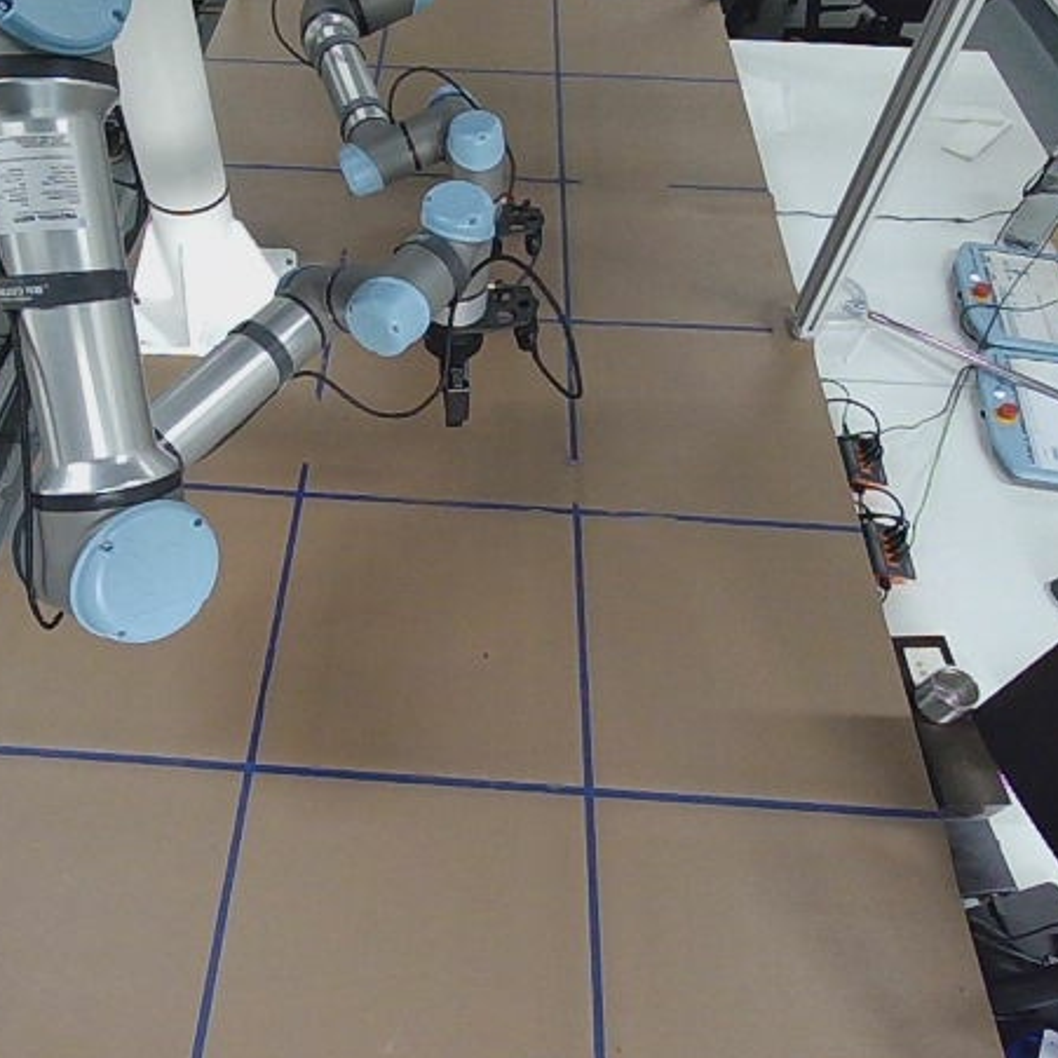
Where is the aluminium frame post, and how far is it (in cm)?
(955, 12), 101.5 cm
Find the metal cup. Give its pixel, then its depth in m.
(941, 695), 1.086 m
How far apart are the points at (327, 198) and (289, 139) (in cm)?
21.9
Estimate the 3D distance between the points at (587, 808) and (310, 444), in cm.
65.1
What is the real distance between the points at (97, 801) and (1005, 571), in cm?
131.4
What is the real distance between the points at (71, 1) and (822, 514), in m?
1.097
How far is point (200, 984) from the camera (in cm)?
89.2
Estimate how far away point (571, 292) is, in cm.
150.8
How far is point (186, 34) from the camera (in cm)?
110.0
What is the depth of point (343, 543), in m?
1.205
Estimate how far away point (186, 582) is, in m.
0.690
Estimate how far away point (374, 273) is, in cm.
87.8
